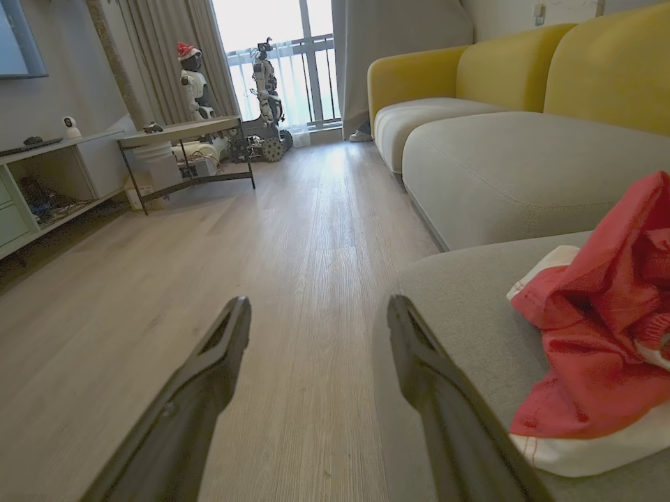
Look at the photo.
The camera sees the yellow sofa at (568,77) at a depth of 132.7 centimetres.
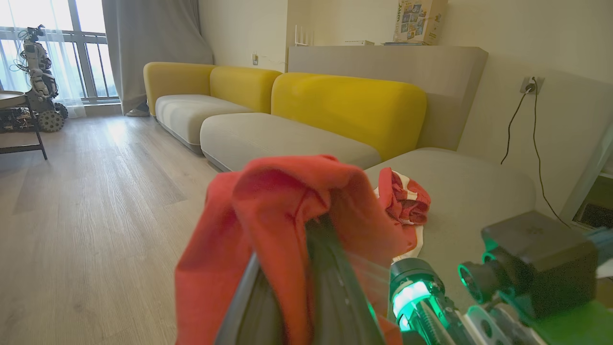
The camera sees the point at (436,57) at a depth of 125.9 centimetres.
